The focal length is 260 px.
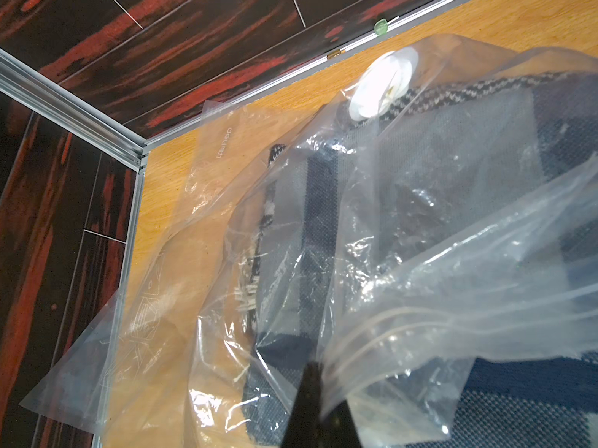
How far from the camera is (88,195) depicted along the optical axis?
0.525m

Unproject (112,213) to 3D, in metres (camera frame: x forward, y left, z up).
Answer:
(0.548, 0.381, 0.020)

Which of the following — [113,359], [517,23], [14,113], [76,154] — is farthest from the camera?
[76,154]

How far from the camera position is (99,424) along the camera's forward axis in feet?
1.218

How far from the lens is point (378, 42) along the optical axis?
39.0 cm

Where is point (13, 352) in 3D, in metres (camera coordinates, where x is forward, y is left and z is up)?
(0.392, 0.412, -0.175)

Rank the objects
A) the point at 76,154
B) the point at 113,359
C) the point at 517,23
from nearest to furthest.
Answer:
the point at 517,23 → the point at 113,359 → the point at 76,154

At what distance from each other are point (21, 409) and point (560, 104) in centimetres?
67.0

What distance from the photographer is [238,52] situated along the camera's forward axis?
1.428ft

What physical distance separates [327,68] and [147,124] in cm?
38.7

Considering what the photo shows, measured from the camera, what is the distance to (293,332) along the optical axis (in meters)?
0.186

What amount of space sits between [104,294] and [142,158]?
269mm

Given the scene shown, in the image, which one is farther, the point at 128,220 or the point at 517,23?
the point at 128,220

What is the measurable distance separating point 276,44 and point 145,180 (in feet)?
1.153

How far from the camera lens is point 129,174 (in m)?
0.589

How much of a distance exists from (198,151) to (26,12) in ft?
0.833

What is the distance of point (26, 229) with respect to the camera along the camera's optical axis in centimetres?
44.1

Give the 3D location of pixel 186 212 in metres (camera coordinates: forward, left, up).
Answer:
(0.445, 0.189, 0.017)

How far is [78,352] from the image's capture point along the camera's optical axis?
1.384 feet

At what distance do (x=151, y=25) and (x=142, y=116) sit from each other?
0.189 meters

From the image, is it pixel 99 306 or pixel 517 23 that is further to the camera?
pixel 99 306

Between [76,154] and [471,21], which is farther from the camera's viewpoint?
[76,154]

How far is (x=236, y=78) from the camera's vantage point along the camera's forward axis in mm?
478
